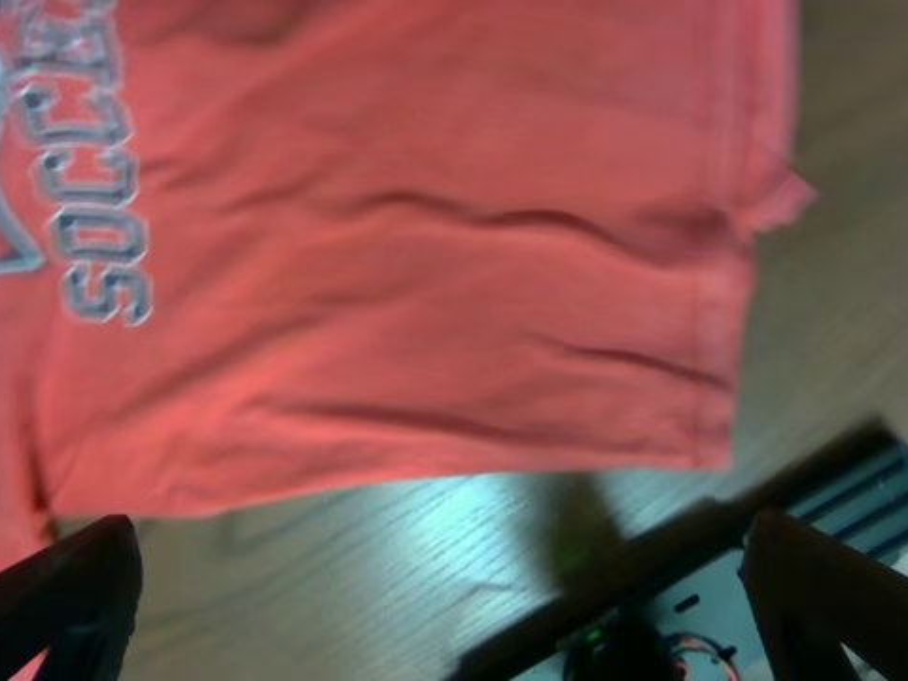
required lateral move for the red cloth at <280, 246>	Left
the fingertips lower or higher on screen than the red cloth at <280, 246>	Lower
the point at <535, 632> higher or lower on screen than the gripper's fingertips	Lower
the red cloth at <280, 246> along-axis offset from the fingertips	26 centimeters
